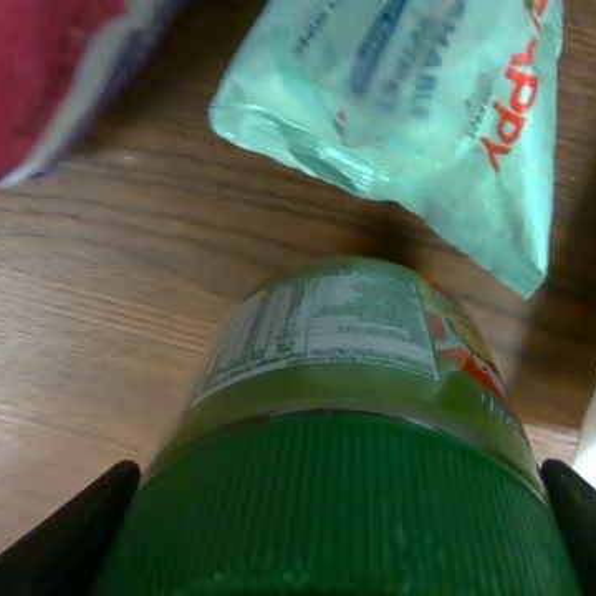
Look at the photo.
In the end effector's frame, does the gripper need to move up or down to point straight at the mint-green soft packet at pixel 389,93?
It's up.
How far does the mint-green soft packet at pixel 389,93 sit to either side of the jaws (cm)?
Roughly 1.0 cm right.
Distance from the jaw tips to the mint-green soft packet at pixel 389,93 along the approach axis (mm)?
27 mm or so.
